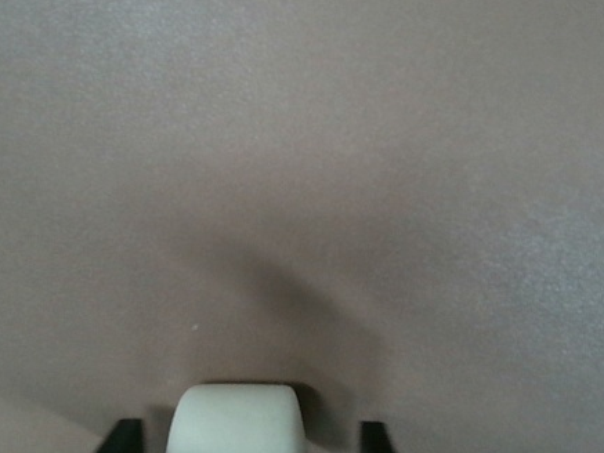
* **more distant: the point at column 82, row 224 or the point at column 267, row 446:** The point at column 82, row 224.
* **the point at column 148, row 369 depth from viewpoint:** 15.5 centimeters.
* **the point at column 51, row 361 camera distance:** 15.4 centimeters.
* **distance camera to the point at column 520, row 155:** 14.4 centimeters.
* **the point at column 520, row 155 → the point at column 299, row 283 length:** 6.8 centimeters.
* **the point at column 299, row 283 depth from viewpoint:** 15.0 centimeters.
* **true distance the point at column 267, row 446 to the point at column 148, row 369:** 4.8 centimeters.
